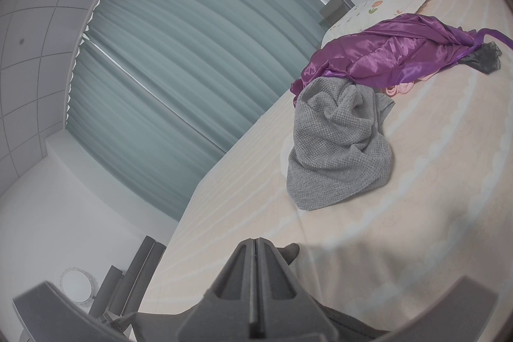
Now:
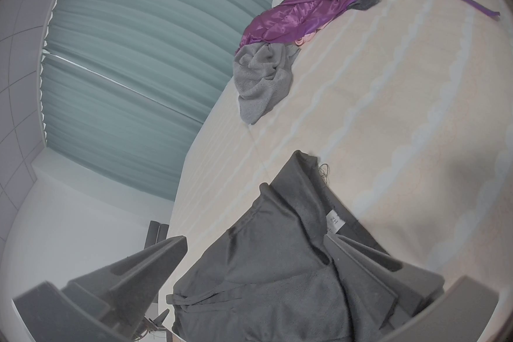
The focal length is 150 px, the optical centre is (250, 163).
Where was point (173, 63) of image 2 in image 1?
[206, 83]
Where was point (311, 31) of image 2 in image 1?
[409, 79]
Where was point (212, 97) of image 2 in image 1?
[241, 128]
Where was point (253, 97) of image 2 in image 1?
[323, 172]
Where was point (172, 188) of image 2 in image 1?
[179, 208]
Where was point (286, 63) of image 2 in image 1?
[378, 121]
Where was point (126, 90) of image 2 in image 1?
[153, 99]
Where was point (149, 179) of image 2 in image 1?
[156, 193]
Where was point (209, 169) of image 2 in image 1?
[222, 234]
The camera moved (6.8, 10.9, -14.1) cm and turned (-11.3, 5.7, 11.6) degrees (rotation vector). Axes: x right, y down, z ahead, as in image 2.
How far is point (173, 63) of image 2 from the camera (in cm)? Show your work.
Match in image 1: (206, 83)
Lens distortion: too large to triangulate
Depth by eye ~ 116.7 cm
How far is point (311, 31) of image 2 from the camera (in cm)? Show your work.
Match in image 1: (409, 79)
Lens distortion: too large to triangulate
Depth by eye ~ 28.7 cm
